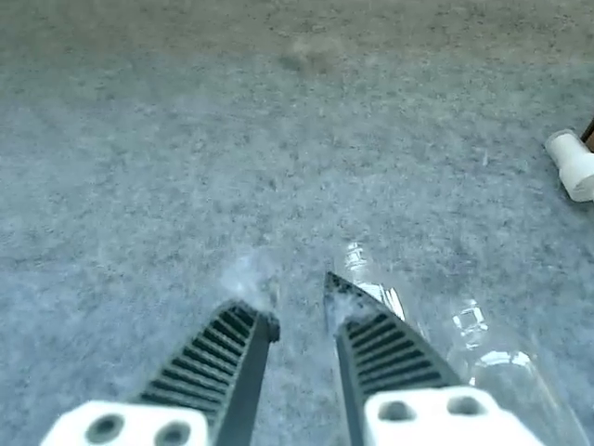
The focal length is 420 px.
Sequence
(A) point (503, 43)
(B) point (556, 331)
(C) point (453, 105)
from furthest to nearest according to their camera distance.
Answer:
1. (A) point (503, 43)
2. (C) point (453, 105)
3. (B) point (556, 331)

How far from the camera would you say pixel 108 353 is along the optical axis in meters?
0.20

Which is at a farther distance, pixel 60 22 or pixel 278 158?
pixel 60 22

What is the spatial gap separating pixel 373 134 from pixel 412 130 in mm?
27

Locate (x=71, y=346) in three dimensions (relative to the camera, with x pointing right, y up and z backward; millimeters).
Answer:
(-106, -58, -199)

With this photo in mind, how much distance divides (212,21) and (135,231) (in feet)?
0.75

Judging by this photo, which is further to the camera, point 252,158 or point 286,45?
point 286,45

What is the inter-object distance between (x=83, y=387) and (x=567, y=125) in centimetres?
32.4

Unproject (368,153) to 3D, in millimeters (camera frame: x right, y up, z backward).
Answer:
(47, 44, -271)

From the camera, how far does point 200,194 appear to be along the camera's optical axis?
0.831 ft

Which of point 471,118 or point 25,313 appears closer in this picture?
point 25,313

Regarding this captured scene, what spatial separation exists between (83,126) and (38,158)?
0.04 metres

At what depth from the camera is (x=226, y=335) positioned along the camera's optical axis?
0.11 meters

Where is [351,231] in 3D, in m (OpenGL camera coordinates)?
(0.030, -0.006, -0.234)

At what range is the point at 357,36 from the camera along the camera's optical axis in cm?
35.4

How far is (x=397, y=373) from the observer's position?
0.09 m

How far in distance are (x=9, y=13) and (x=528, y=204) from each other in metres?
0.47

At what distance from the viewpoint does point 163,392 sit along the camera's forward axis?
0.09 m

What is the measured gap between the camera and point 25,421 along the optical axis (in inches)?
7.04

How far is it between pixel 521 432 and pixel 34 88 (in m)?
0.37

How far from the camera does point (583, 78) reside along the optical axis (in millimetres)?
313

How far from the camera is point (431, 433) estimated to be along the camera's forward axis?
71 mm

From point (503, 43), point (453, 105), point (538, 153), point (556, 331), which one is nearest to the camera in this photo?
point (556, 331)
